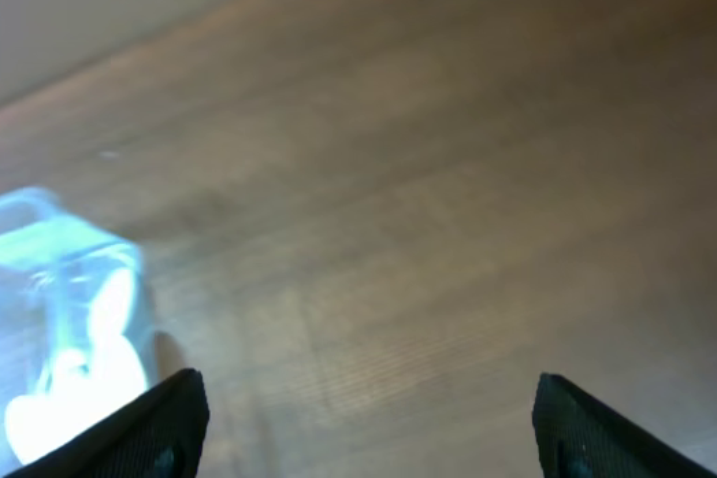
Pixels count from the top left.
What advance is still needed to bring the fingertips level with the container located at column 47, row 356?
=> 8.1 inches
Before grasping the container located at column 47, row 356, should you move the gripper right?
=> No
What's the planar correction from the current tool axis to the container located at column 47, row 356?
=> Left: 10.3 inches and down: 6.6 inches
